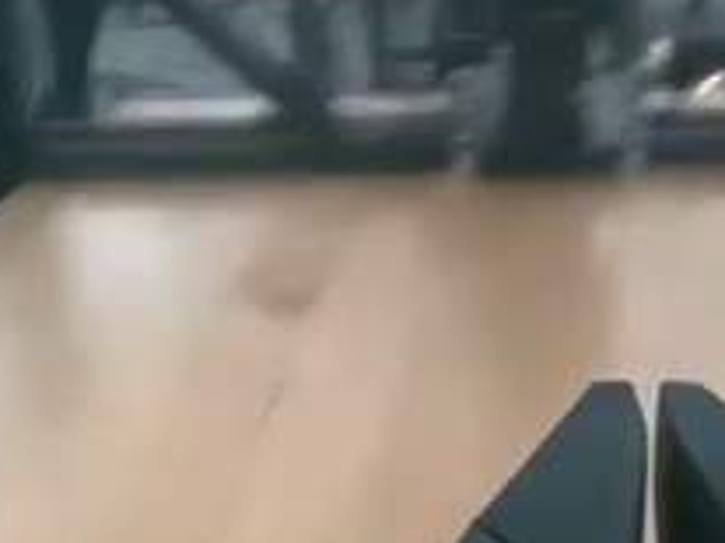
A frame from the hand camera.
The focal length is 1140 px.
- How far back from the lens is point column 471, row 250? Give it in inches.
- 24.7 in
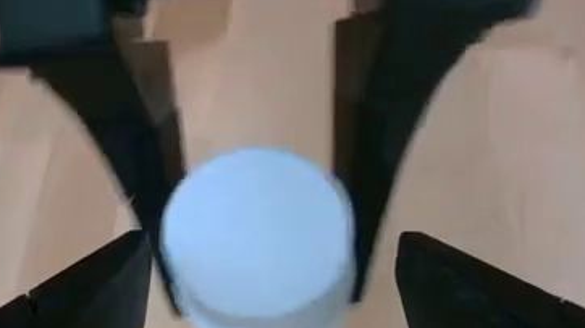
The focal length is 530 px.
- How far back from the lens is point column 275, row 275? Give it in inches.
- 3.7 in
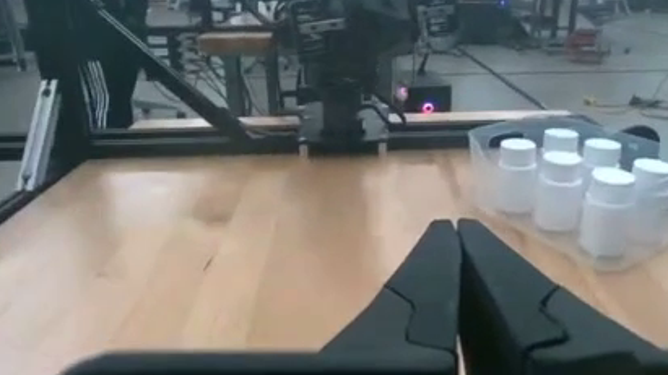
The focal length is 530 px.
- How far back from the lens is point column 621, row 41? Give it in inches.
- 176.8 in
